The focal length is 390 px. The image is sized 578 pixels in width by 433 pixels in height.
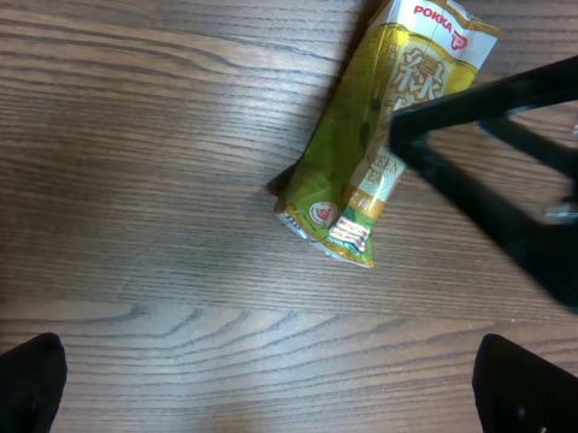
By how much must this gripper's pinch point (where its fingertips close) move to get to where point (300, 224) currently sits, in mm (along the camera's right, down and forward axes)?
(13, -30, 97)

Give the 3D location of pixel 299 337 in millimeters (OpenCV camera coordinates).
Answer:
(7, 83, 268)

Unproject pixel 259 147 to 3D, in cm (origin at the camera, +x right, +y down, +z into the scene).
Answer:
(-1.7, -4.0, 22.7)

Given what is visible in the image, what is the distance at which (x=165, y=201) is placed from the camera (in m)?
0.23

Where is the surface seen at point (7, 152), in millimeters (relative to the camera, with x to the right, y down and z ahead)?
(-156, -36, 205)

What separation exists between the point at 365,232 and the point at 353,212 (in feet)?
0.04

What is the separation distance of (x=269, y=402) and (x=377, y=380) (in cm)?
8.1

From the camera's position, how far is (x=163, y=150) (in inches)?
8.61

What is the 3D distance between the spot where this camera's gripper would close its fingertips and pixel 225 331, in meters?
0.17

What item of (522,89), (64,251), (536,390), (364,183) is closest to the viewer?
(536,390)

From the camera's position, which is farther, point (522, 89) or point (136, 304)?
point (136, 304)

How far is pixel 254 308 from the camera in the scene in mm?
257

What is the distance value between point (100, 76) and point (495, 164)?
0.790ft

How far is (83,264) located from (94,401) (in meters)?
0.10

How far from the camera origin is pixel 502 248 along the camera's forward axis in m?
0.12

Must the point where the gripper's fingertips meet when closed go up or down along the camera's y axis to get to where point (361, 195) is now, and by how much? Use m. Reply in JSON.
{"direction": "up", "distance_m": 0.043}

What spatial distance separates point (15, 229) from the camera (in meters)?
0.22

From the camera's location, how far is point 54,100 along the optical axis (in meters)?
0.20

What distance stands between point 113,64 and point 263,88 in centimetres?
8.1

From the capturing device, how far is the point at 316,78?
222 millimetres

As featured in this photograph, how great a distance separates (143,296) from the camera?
0.792 ft

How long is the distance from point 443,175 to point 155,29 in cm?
16.3

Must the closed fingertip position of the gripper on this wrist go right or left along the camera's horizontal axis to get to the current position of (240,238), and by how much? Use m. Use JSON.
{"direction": "left", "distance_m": 0.023}

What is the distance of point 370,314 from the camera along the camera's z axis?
0.894ft

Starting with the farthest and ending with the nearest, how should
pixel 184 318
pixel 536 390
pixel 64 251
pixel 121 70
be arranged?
pixel 184 318
pixel 64 251
pixel 121 70
pixel 536 390

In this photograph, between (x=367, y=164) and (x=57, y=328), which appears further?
(x=57, y=328)

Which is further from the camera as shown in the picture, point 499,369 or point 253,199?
point 253,199
